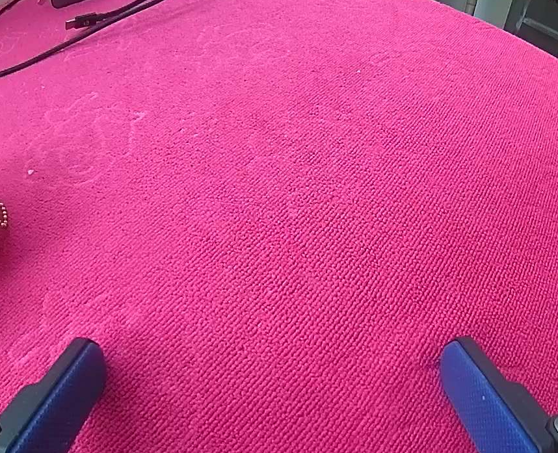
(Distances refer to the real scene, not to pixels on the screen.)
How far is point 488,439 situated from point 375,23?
239 millimetres

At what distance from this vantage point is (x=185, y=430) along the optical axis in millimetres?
97

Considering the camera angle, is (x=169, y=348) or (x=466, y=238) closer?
(x=169, y=348)

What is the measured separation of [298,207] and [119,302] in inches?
2.74

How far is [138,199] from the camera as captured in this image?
0.145 metres

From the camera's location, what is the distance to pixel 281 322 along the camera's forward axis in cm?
11.7

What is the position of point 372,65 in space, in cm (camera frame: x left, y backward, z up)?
(-5.0, -19.9, 8.7)

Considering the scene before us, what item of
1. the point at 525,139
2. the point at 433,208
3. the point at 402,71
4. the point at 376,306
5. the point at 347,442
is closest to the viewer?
the point at 347,442

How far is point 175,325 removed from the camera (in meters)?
0.115

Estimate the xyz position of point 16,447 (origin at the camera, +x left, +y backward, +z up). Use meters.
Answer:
(0.051, -0.057, -0.044)

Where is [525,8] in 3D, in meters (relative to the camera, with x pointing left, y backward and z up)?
(-1.126, -1.365, 0.988)

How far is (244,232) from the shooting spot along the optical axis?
0.446ft

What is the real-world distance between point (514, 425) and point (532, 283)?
0.073 m

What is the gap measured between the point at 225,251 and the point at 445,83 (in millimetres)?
148

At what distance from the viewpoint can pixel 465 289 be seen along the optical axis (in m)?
0.122

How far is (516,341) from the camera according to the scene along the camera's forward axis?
11.0cm

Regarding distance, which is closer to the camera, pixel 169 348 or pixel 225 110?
pixel 169 348

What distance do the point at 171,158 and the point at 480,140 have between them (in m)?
0.138

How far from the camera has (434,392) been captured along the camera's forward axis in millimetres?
103

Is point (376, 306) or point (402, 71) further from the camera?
point (402, 71)

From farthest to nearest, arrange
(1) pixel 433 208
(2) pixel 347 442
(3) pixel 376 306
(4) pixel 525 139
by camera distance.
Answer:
1. (4) pixel 525 139
2. (1) pixel 433 208
3. (3) pixel 376 306
4. (2) pixel 347 442

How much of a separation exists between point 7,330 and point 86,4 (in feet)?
0.938

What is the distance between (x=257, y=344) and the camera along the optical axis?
0.369 feet
